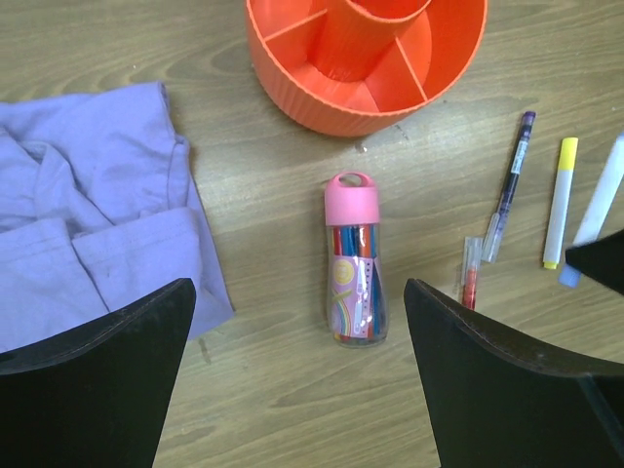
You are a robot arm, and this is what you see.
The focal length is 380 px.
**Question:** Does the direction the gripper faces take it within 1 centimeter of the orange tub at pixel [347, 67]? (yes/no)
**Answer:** no

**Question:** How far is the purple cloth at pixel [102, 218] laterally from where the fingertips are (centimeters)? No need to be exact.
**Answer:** left 14 centimeters

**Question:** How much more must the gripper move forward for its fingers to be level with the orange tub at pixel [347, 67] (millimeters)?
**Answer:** 182 millimeters

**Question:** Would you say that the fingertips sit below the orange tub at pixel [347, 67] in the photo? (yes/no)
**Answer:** yes

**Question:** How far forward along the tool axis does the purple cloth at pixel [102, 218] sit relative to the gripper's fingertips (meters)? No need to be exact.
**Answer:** 0.10 meters

